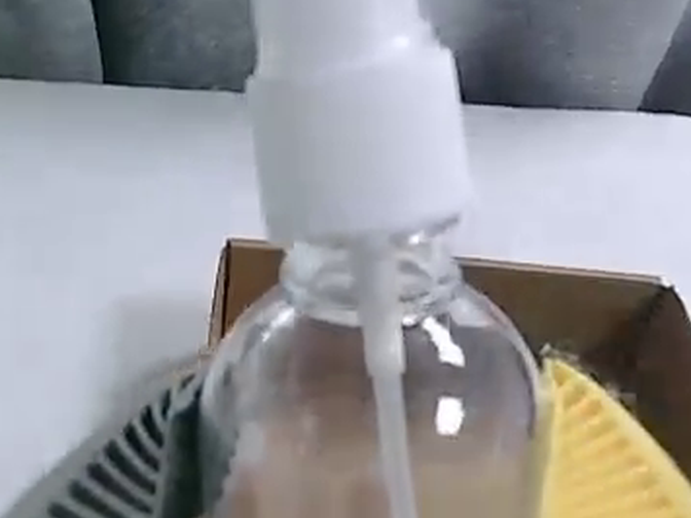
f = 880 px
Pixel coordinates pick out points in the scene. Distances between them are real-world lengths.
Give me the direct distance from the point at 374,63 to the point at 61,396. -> 25.0 centimeters
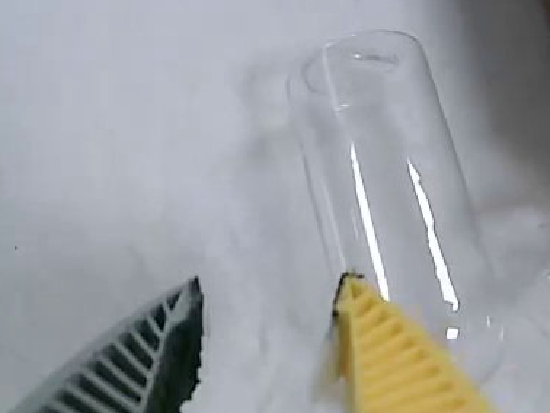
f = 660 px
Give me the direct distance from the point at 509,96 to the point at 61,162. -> 14.9 centimeters
